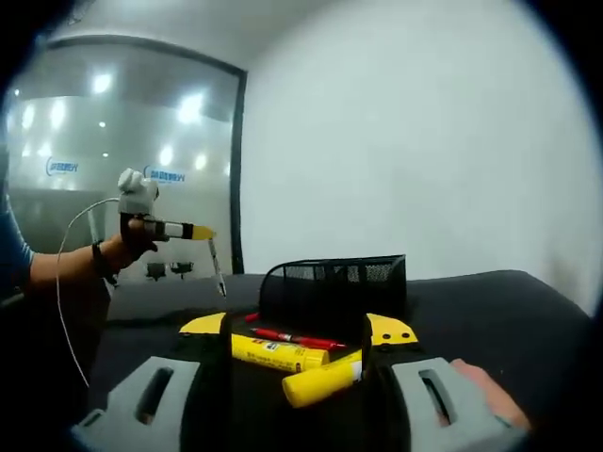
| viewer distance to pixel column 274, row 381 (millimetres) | 141 |
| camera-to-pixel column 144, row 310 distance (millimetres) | 316 |
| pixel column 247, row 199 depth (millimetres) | 1077 |
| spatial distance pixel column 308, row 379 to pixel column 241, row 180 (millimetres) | 1139 |
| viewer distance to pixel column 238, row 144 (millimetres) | 1164 |
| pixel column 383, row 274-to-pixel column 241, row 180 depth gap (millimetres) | 873 |
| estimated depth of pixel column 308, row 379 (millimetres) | 115 |
